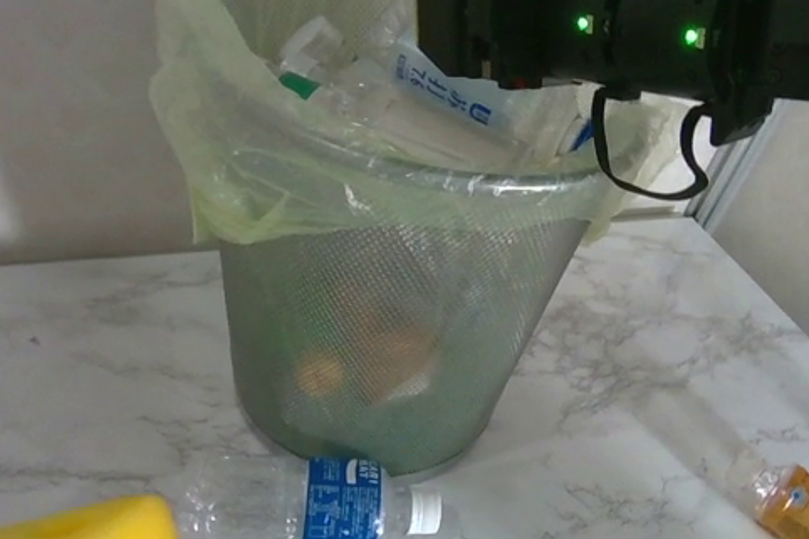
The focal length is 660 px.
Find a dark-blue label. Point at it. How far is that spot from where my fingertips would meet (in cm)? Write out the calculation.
Where the fingertips would meet: at (497, 534), depth ~ 9.5 cm
Dark-blue label: at (343, 521), depth ~ 40.7 cm
Forward = object depth - fingertip depth = 40.7 - 9.5 = 31.2 cm
Right of the fingertips ~ -9.3 cm
Down from the fingertips ~ 8.9 cm
Straight-line distance = sqrt(forward**2 + right**2 + down**2) = sqrt(31.2**2 + (-9.3)**2 + 8.9**2) = 33.8 cm
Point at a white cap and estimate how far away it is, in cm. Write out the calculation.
Pixel: (423, 501)
Edges: (424, 534), (427, 490)
Size in the image = sqrt((427 - 424)**2 + (534 - 490)**2) = 44 px
Physical size ~ 2.8 cm
Distance = focal length * physical size / size in the image = 660 * 2.8 / 44 = 42.0 cm
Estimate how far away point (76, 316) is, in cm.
52.5
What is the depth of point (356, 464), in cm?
43.3
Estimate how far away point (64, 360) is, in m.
0.495
